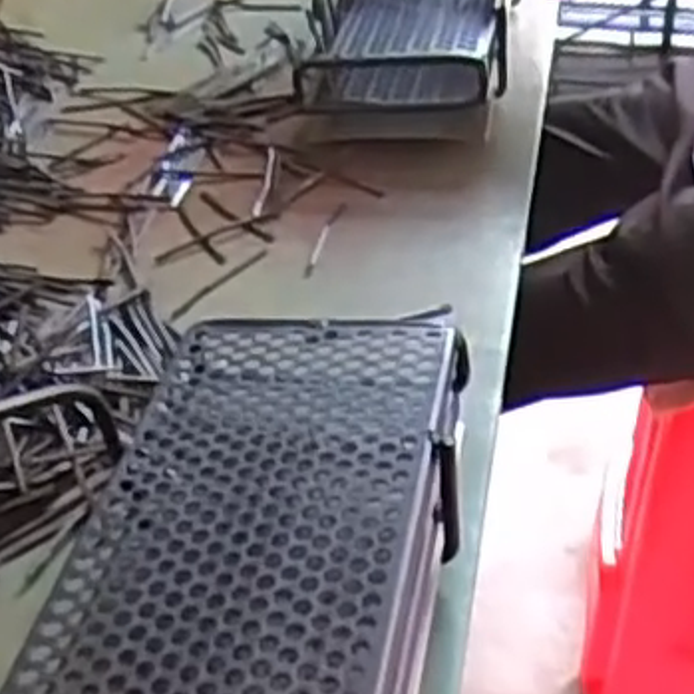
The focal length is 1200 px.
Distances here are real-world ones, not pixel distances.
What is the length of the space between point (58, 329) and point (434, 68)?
1.181ft

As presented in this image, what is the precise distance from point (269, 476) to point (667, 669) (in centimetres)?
72.6

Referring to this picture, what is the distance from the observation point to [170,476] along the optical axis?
536 millimetres

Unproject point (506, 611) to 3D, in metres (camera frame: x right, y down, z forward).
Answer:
(0.173, 0.288, 1.325)

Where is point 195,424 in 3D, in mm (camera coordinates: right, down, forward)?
(-71, 37, 565)

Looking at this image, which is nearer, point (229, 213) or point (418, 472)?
point (418, 472)

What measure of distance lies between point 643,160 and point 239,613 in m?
0.860

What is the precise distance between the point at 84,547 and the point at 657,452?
658 millimetres

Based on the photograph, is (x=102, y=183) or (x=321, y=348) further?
(x=102, y=183)

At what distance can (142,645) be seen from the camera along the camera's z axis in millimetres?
455

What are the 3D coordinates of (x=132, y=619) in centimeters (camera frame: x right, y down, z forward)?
(-8.4, 10.6, 46.7)

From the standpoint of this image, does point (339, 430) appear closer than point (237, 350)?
Yes

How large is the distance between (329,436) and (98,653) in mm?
147

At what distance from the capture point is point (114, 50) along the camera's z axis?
117.6 centimetres

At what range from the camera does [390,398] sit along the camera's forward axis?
22.10 inches

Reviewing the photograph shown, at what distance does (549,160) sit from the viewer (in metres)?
1.186

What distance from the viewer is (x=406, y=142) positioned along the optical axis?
3.088 ft

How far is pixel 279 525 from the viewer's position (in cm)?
50.2

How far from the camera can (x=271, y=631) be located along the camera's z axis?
0.453m

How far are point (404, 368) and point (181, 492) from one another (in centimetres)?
12.7

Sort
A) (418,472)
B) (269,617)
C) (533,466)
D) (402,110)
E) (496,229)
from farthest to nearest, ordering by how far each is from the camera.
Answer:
(533,466), (402,110), (496,229), (418,472), (269,617)

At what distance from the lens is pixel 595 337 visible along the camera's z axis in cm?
91.0

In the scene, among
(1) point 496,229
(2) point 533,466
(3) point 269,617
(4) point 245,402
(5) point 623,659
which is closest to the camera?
(3) point 269,617
